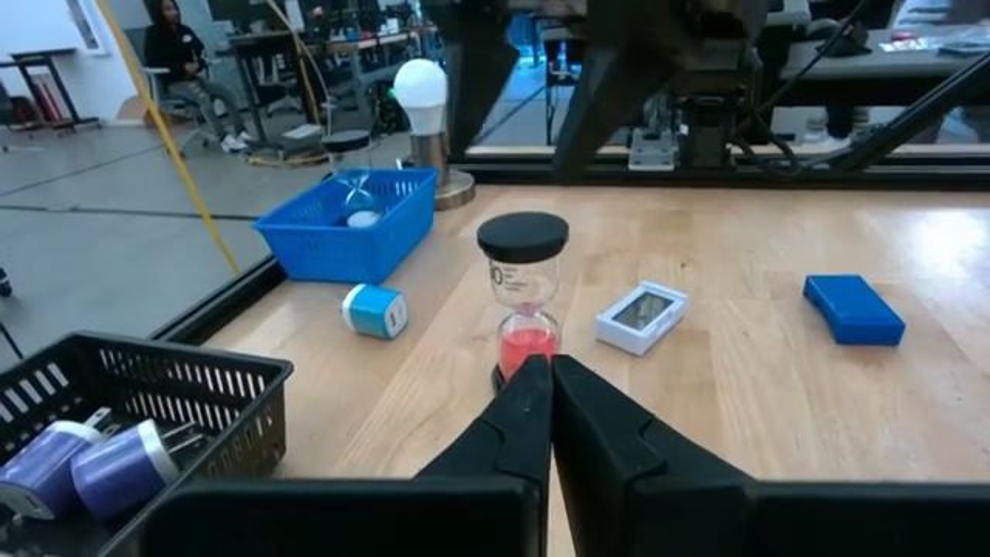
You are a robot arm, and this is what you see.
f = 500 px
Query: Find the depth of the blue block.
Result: The depth is 30.5 cm.
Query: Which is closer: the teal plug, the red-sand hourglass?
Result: The red-sand hourglass sits closer.
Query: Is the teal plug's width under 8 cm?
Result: Yep.
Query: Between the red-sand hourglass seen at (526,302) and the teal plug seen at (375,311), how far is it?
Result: Around 12.4 cm.
